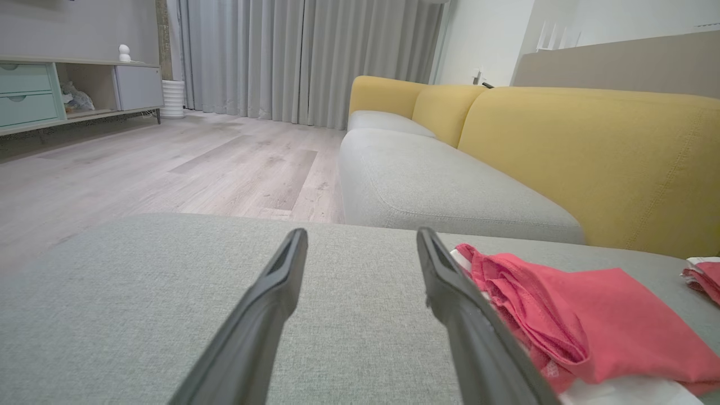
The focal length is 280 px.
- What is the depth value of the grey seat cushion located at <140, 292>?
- 23.4 cm
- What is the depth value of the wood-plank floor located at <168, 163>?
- 157.4 cm
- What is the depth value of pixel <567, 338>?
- 18.2 cm
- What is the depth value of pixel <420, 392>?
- 18.2 cm
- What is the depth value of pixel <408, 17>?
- 309.9 cm
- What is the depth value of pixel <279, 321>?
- 7.7 cm
